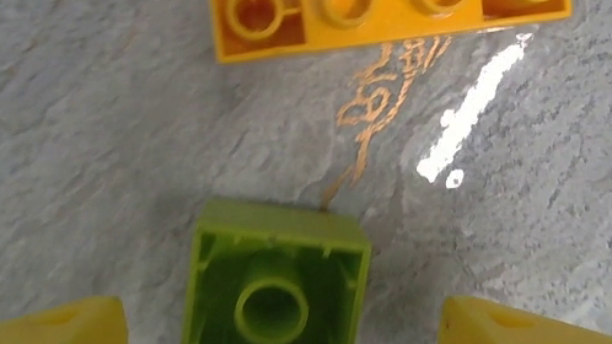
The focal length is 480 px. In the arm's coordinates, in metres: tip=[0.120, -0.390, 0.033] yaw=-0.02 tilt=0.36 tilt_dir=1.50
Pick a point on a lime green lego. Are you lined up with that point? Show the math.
Lime green lego: at (278, 273)
Spot straight below the gripper: (281, 323)
Offset right in the picture ≈ 0.000 m
Offset up in the picture ≈ 0.011 m
Picture right, in the arm's axes = (cos(yaw), sin(yaw)) = (cos(-0.02), sin(-0.02)) = (1.000, -0.020)
Picture up, in the arm's axes = (-sin(yaw), cos(yaw)) = (0.020, 1.000)
Move = offset right × picture right + offset up × picture up = 0.000 × (1.000, -0.020) + 0.011 × (0.020, 1.000) = (0.000, 0.011) m
Target = tip + move = (0.120, -0.390) + (0.000, 0.011) = (0.120, -0.379) m
Distance to move = √(0.000² + 0.011²) = 0.011 m
Lined up (within 0.02 m)? 0.011 < 0.02, so yes
